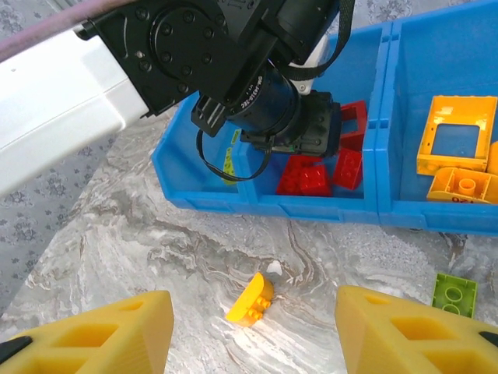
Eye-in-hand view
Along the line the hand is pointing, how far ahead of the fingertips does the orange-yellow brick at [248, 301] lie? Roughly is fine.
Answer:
18 cm
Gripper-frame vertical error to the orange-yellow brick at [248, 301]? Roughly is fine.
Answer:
down by 19 cm
